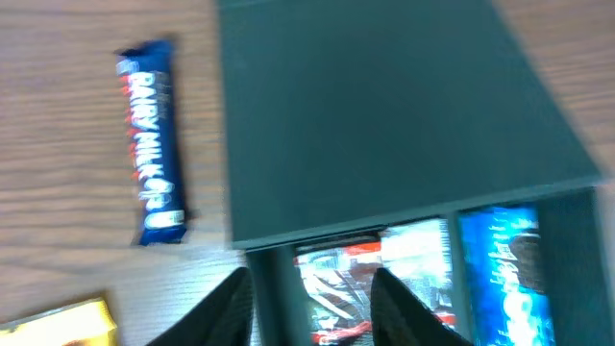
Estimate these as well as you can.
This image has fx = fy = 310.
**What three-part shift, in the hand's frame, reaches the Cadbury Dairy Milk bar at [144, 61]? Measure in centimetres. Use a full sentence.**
In the end effector's own frame, reaching the Cadbury Dairy Milk bar at [144, 61] takes a move of 11.8 cm to the left, 4.6 cm up and 16.2 cm forward.

